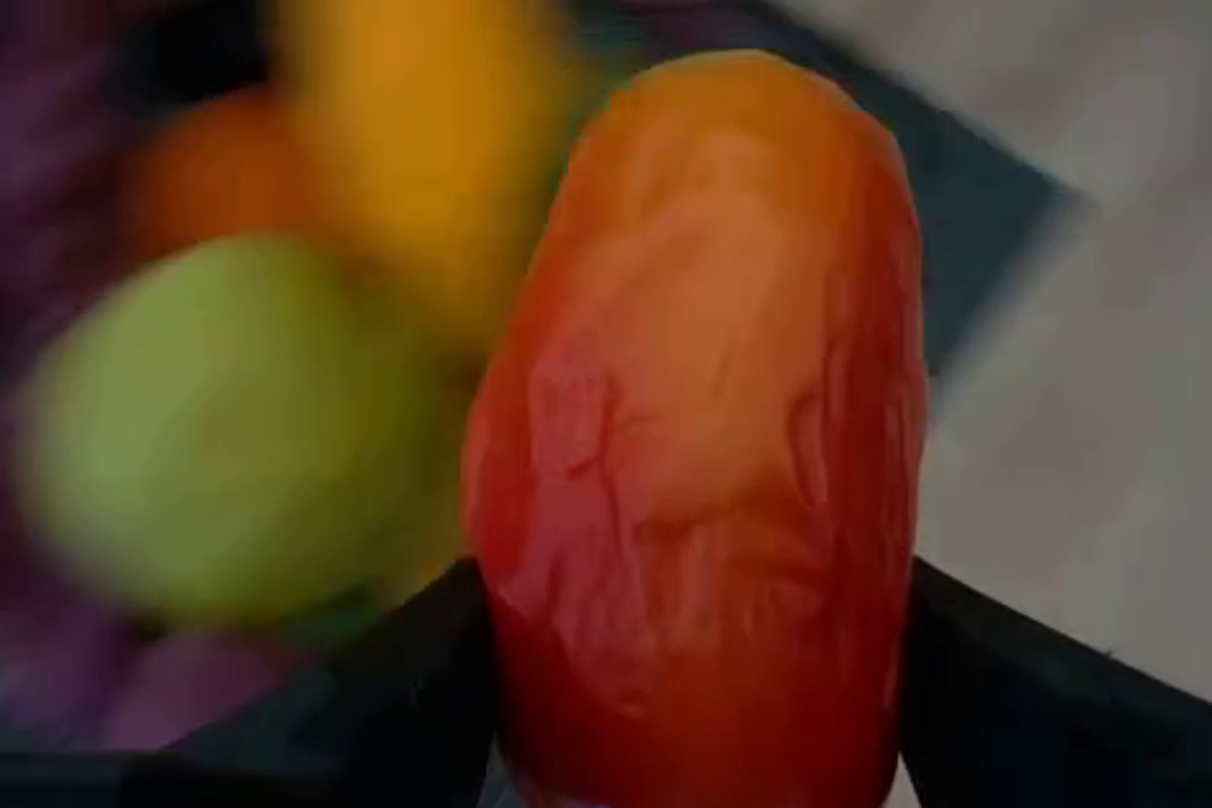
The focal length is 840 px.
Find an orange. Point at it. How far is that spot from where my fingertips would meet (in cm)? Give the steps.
Where the fingertips would meet: pixel (693, 604), depth ≈ 11.0 cm
Orange: pixel (217, 171), depth ≈ 18.5 cm
Forward = object depth - fingertip depth = 18.5 - 11.0 = 7.5 cm
Right of the fingertips ≈ -9.9 cm
Down from the fingertips ≈ -8.3 cm
Straight-line distance = sqrt(forward^2 + right^2 + down^2) = sqrt(7.5^2 + (-9.9)^2 + (-8.3)^2) = 14.9 cm
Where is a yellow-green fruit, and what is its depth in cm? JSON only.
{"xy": [268, 400], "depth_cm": 16.2}
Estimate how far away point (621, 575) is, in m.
0.080
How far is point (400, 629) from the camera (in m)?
0.081
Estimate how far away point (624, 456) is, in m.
0.081
